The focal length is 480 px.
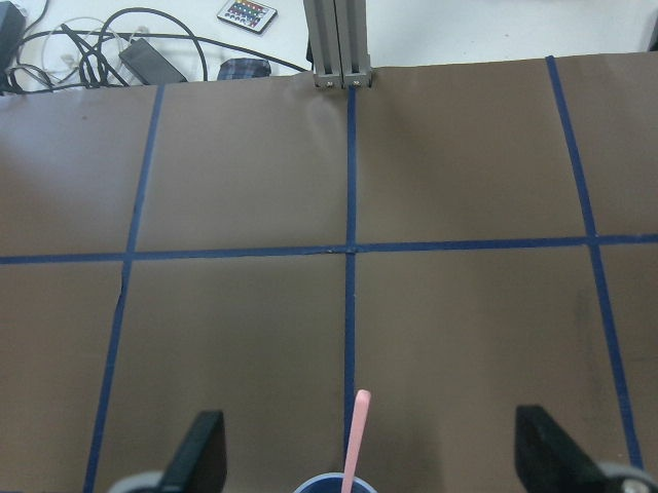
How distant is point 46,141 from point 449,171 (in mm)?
495

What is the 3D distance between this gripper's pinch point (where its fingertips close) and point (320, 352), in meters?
0.31

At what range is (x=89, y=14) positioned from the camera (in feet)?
2.56

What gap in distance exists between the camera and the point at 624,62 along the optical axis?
555 mm

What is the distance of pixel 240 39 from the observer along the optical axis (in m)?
0.73

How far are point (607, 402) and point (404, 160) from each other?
1.005ft

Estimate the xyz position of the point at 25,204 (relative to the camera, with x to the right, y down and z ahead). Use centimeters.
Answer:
(-36.3, -4.9, 56.5)

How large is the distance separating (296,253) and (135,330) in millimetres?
184

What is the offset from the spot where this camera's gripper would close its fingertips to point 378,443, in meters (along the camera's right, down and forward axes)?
(0.031, 0.119, 0.268)

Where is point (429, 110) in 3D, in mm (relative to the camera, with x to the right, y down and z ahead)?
(114, -159, 556)

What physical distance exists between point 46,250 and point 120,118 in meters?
0.18

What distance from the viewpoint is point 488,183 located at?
51.4 cm

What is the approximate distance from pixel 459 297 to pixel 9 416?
1.511 ft

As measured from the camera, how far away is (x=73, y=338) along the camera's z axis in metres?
0.50

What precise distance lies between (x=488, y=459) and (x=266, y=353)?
0.728 feet

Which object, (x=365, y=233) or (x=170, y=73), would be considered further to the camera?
(x=170, y=73)

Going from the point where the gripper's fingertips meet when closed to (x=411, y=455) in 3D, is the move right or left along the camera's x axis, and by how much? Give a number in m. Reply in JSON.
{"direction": "right", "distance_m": 0.059}

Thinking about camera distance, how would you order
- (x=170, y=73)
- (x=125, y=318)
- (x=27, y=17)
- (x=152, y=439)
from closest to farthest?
(x=152, y=439) → (x=125, y=318) → (x=170, y=73) → (x=27, y=17)

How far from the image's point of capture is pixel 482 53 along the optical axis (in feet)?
2.22

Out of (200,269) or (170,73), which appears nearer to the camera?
(200,269)

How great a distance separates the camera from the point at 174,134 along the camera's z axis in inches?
22.89

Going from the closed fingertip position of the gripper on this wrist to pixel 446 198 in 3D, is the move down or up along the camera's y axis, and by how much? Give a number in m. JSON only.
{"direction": "up", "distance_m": 0.109}

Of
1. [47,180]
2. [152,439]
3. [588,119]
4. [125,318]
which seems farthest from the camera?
[47,180]

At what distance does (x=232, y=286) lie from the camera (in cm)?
49.9

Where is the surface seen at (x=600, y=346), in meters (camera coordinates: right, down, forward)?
(0.248, 0.092, 0.439)

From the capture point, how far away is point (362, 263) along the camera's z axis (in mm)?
494
